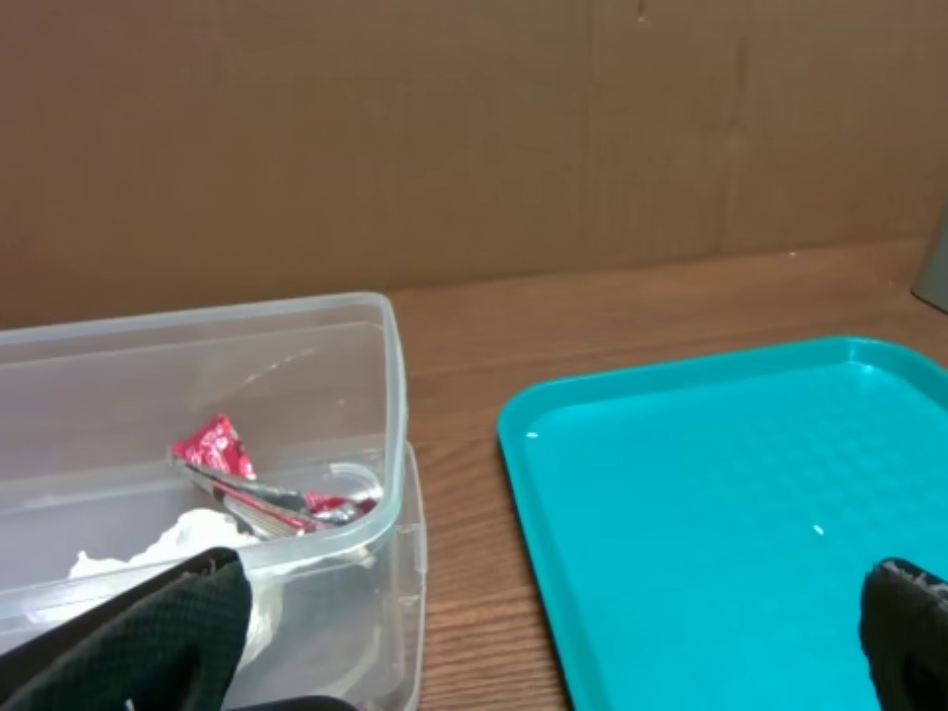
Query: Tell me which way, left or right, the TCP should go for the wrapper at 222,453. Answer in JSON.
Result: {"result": "left"}
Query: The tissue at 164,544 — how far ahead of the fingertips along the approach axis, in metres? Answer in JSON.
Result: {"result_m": 0.147}
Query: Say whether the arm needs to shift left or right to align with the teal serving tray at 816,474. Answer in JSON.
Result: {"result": "right"}
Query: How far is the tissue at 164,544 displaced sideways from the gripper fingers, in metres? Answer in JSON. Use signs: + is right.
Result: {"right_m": -0.175}
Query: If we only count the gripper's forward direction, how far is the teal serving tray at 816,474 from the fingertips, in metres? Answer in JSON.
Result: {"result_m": 0.228}
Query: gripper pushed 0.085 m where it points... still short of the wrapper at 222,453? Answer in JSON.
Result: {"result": true}
